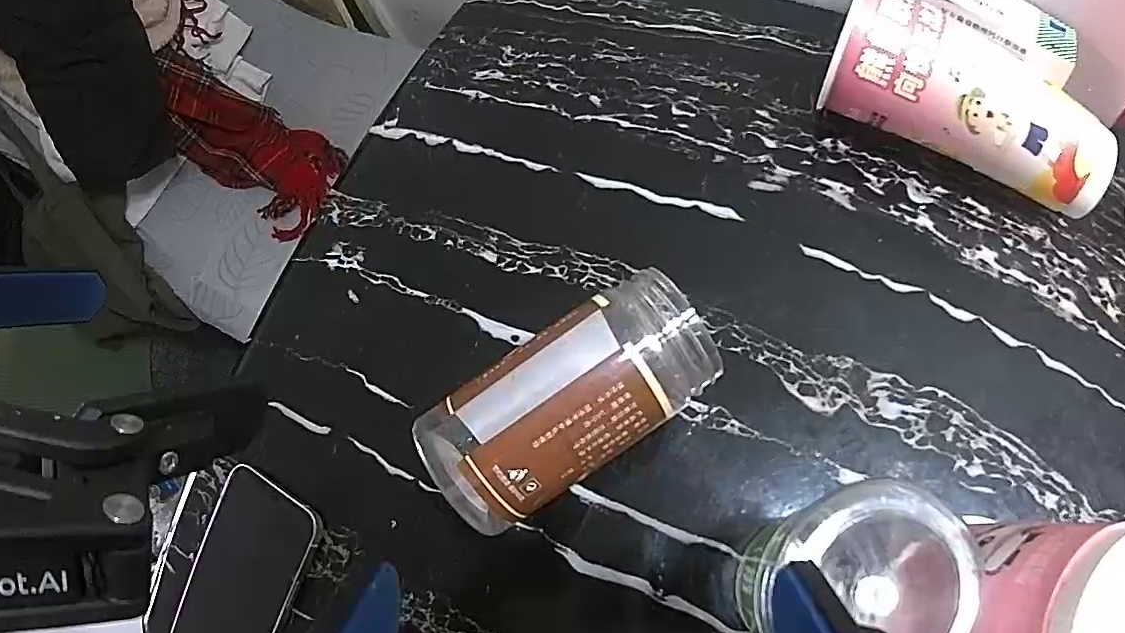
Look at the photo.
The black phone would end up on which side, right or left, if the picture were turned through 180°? Right
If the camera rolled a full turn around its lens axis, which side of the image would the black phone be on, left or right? Left
